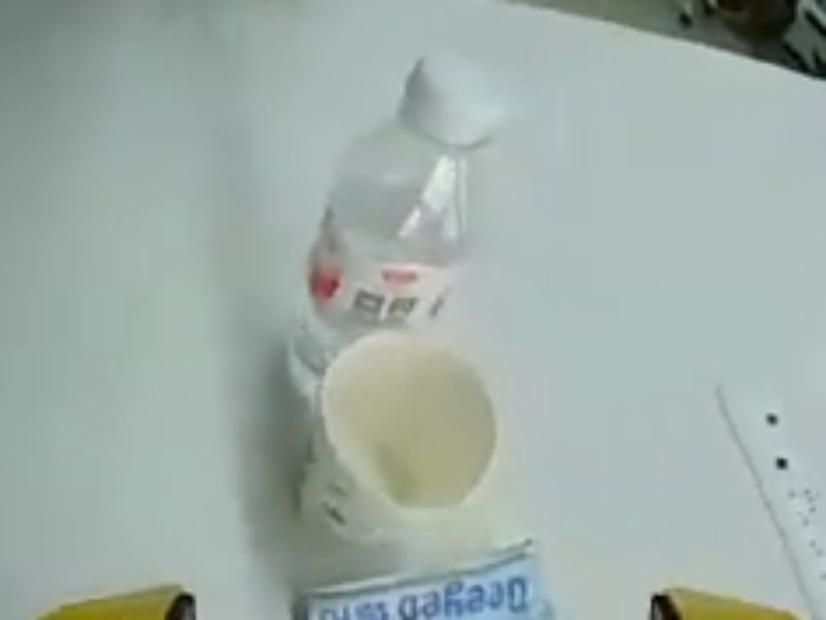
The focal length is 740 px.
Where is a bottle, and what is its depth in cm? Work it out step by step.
Location: (393, 229)
Edge pixels: (328, 207), (465, 250)
Span in the image = √((465 − 328)² + (250 − 207)²) = 144 px
Actual span ≈ 5.3 cm
Distance from the camera = focal length × actual span ÷ span in the image = 740 × 5.3 ÷ 144 = 27.2 cm
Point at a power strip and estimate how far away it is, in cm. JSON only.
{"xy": [799, 509], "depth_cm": 38.9}
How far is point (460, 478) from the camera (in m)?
0.26
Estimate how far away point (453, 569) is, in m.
0.29
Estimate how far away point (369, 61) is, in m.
0.56
